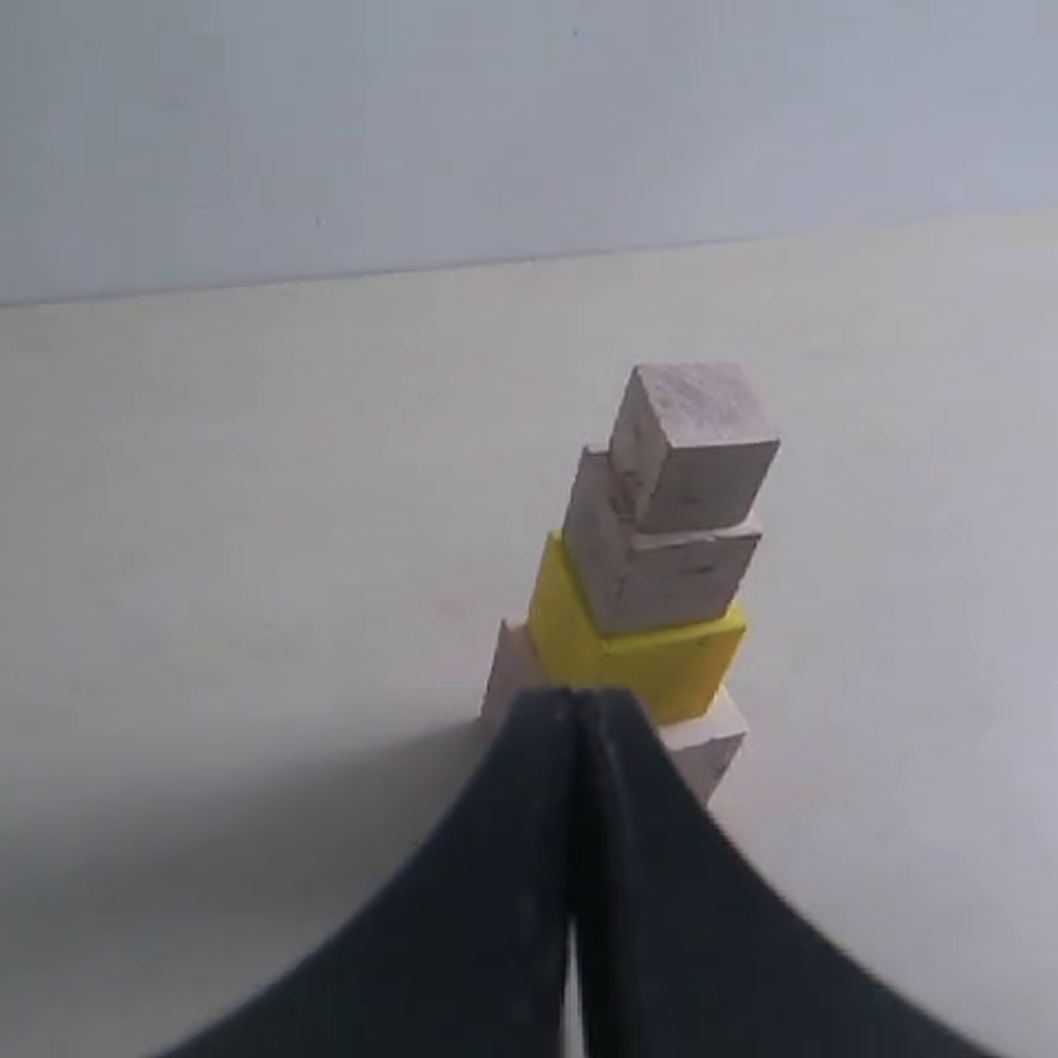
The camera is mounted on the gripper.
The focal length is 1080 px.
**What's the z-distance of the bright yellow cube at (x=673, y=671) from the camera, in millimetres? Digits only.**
408

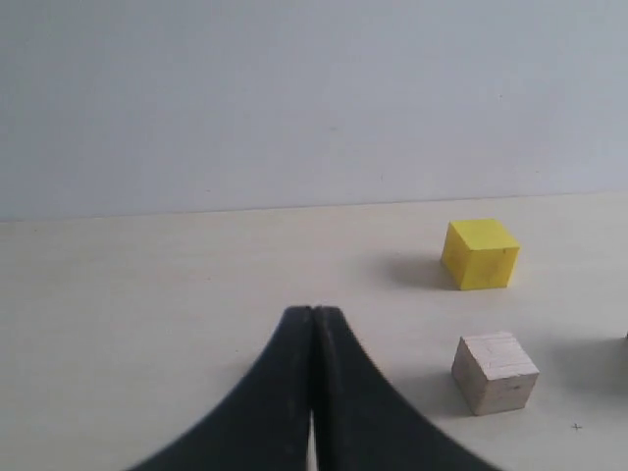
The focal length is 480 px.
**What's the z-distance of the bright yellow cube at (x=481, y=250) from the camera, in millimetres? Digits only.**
543

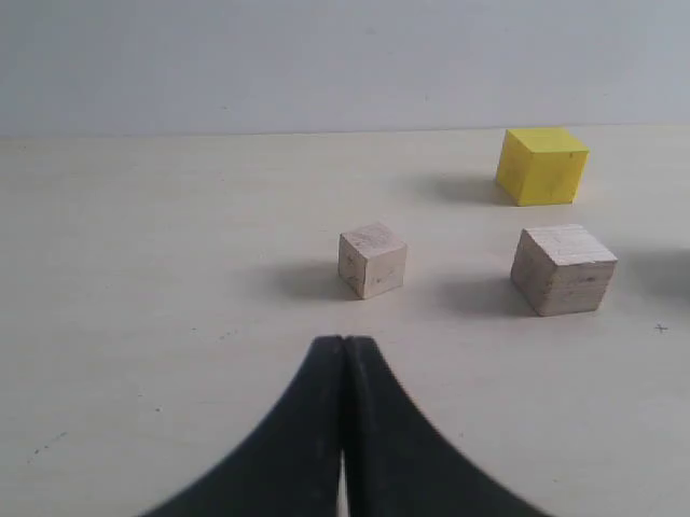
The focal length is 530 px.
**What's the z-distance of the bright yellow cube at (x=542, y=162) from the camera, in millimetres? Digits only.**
515

